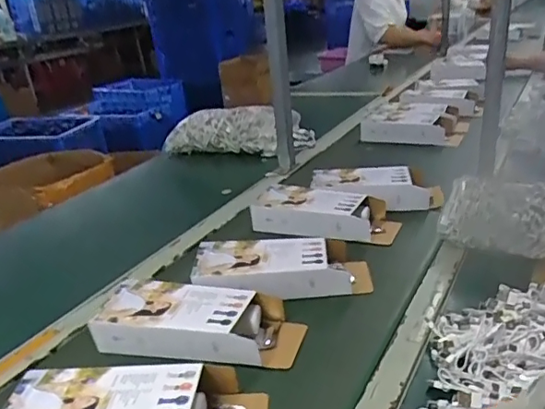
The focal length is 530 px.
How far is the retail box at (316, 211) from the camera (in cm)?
95.1
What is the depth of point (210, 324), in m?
0.655
